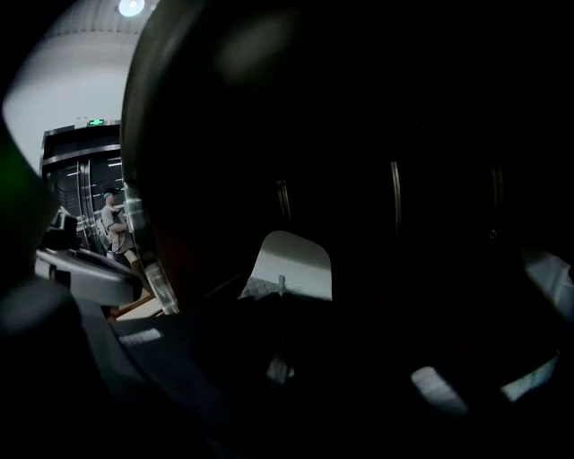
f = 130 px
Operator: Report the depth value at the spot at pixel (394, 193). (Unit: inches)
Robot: 12 in
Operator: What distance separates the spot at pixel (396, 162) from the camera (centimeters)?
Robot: 27 cm
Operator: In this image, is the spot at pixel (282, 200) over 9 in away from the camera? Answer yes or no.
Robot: yes
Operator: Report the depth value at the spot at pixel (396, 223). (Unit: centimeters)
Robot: 31 cm
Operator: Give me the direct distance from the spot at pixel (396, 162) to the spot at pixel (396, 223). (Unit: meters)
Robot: 0.16 m
